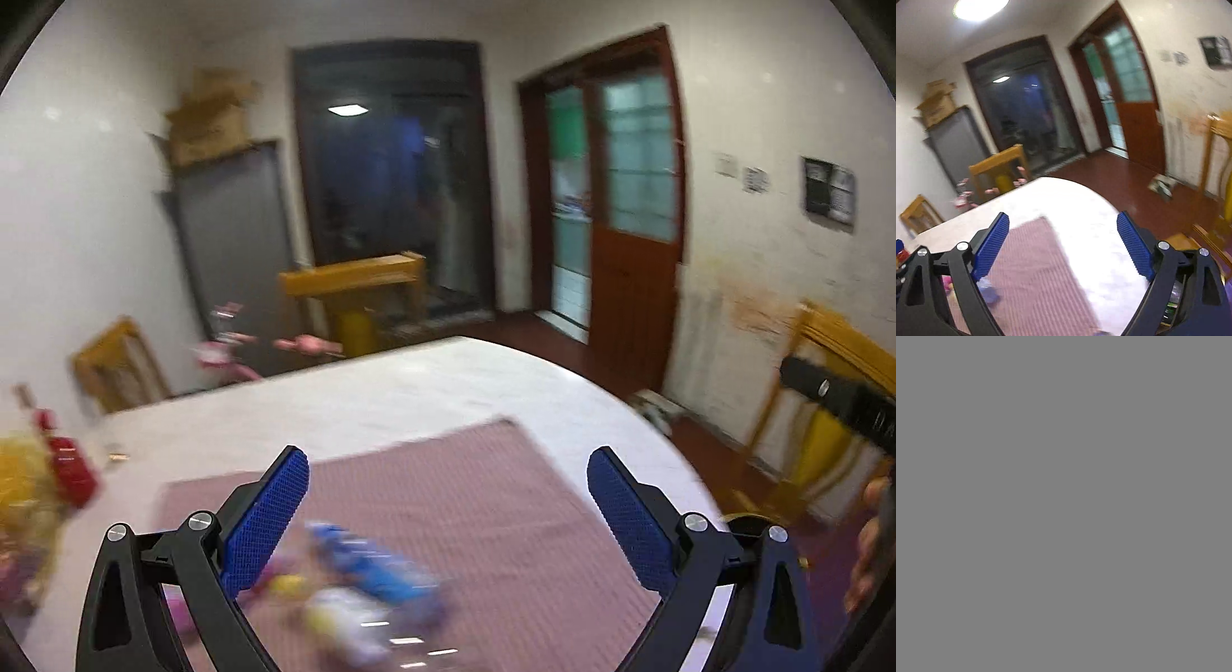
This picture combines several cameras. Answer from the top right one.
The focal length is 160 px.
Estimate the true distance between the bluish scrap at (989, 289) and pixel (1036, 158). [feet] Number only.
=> 8.9
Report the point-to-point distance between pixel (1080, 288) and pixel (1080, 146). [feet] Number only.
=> 9.4
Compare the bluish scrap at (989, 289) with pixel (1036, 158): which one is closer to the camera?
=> bluish scrap at (989, 289)
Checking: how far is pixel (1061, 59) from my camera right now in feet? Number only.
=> 7.7
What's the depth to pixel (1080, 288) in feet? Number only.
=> 0.8
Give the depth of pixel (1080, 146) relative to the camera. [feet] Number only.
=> 9.9
